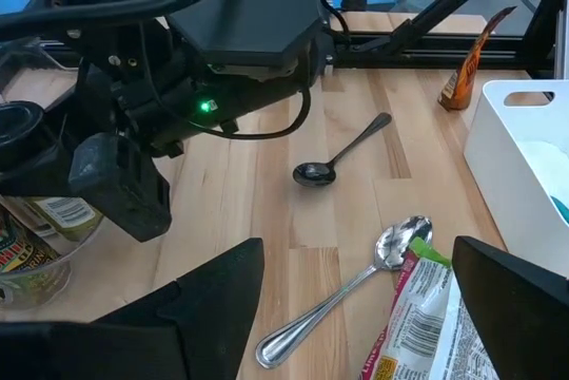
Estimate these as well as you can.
> If the black cap at pixel (22, 136) were pushed directly toward the centre of the photo, which way would it move in the image, left or right?
right
> If grasping right here misses the black cap at pixel (22, 136), was the gripper too far to the left or right in the camera view?
right
